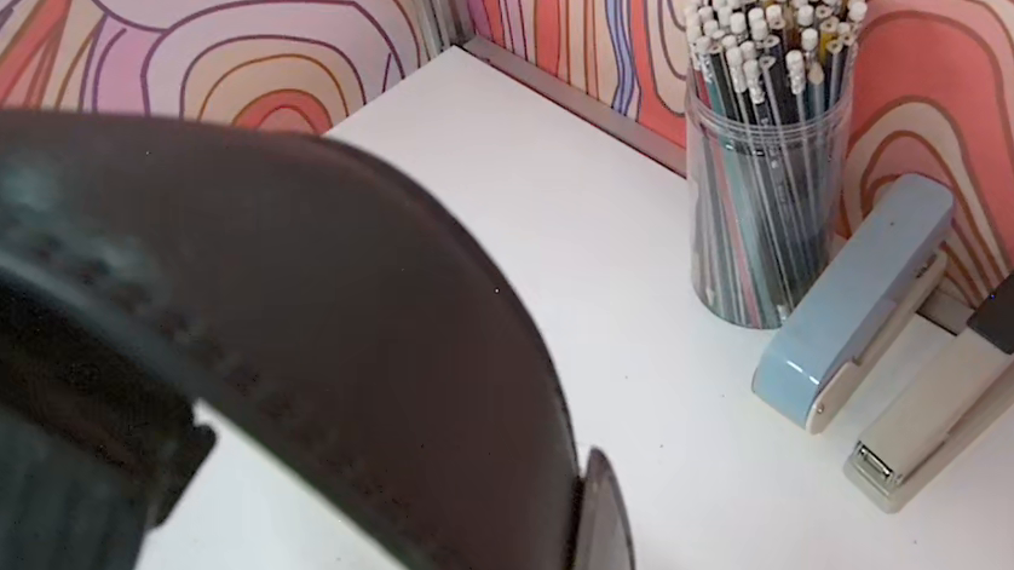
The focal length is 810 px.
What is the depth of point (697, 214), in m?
0.481
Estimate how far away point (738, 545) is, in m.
0.415
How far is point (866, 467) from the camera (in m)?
0.419
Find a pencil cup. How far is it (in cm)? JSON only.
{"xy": [767, 170], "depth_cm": 42.2}
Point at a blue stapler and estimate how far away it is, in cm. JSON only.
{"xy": [840, 330], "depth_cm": 43.3}
